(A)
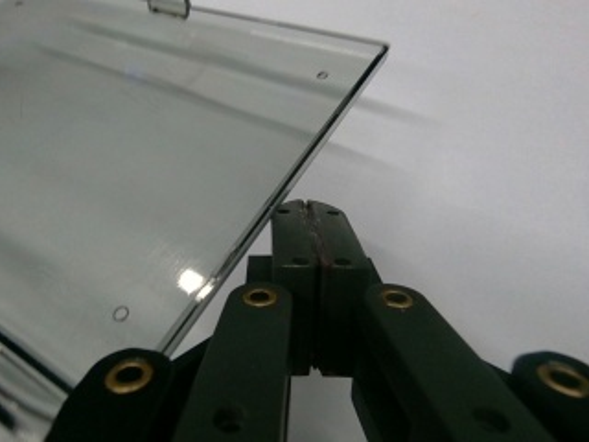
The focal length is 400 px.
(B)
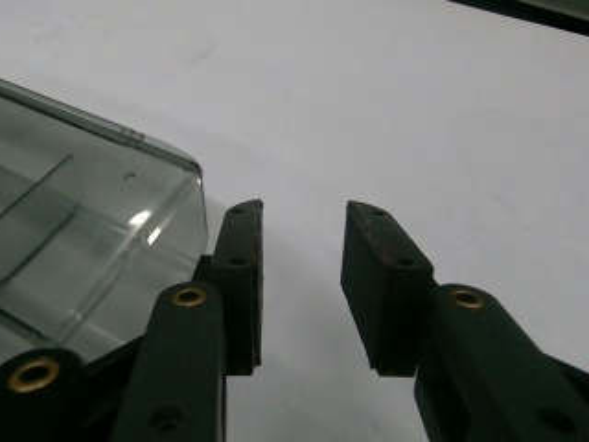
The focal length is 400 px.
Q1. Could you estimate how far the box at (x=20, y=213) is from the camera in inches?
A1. about 6.4 in

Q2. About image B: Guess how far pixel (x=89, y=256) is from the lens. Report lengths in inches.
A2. about 6.0 in

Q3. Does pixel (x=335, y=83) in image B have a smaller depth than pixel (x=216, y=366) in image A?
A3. no

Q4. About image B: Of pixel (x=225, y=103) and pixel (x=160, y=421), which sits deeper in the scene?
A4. pixel (x=225, y=103)

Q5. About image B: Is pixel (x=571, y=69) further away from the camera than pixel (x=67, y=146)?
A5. yes

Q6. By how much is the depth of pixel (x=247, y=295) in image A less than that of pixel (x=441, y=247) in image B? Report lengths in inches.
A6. 4.0 in

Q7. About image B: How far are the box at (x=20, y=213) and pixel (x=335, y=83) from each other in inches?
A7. about 7.0 in

